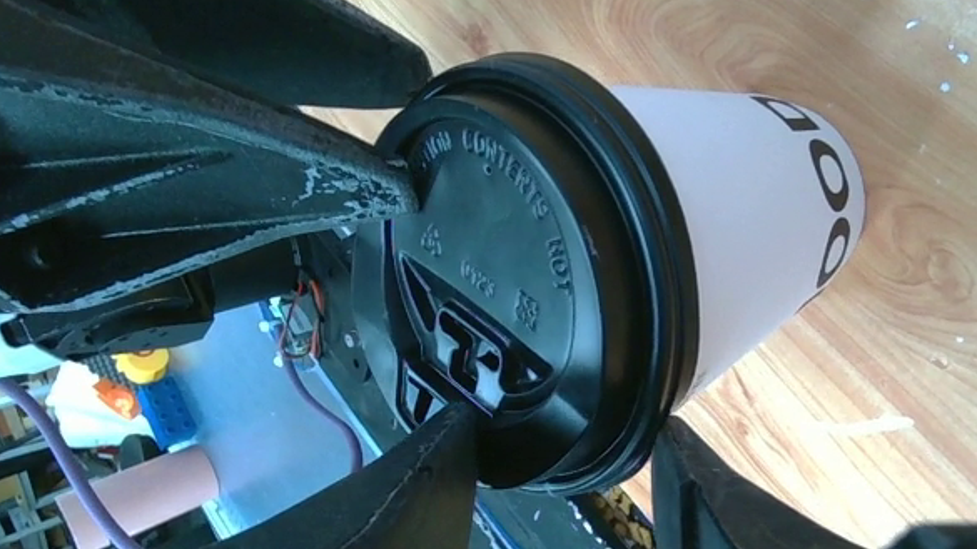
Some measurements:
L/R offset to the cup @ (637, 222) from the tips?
Right 1.3 cm
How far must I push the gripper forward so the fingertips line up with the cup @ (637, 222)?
0.8 cm
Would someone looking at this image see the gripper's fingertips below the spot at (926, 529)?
No
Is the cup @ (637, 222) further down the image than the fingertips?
No
